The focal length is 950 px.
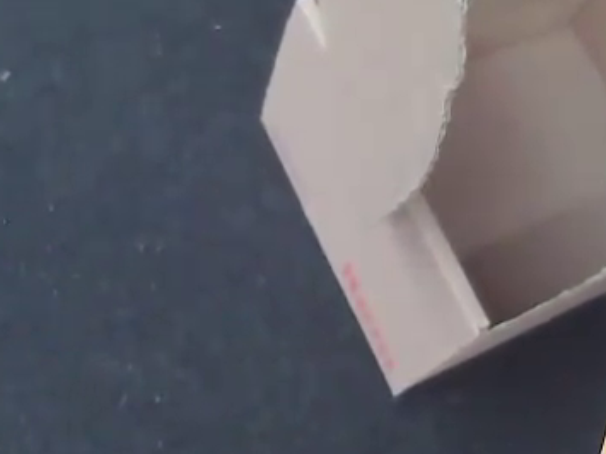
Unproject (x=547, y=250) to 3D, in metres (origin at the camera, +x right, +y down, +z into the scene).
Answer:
(0.106, 0.010, 0.398)

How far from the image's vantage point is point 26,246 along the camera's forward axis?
351 millimetres

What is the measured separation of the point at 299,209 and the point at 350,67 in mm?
101

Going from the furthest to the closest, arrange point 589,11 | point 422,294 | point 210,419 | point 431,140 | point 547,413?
point 589,11, point 547,413, point 210,419, point 422,294, point 431,140

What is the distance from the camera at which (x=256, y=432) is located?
34.4 centimetres

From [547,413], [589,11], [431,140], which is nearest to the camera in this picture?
[431,140]

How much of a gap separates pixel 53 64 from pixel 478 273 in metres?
0.199

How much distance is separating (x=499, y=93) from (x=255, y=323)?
0.160 metres

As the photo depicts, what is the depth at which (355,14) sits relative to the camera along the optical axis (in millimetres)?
277

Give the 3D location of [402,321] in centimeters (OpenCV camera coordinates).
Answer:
(3.5, 3.3, 33.0)

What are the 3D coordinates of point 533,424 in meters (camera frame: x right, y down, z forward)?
(0.095, 0.081, 0.369)

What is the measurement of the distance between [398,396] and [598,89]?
188 mm

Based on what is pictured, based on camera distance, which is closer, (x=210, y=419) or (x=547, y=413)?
(x=210, y=419)

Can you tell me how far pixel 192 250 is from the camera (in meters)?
0.365

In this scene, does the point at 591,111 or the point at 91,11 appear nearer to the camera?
the point at 91,11

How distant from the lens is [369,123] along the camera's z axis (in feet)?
0.940

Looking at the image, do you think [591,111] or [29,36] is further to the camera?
[591,111]

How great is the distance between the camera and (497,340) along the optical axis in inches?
12.80

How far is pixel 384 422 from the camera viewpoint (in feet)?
1.169

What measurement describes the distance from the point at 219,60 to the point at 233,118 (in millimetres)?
29

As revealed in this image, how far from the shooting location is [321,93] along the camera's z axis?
32.3cm

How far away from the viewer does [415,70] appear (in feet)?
0.778

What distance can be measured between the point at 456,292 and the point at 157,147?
151 mm
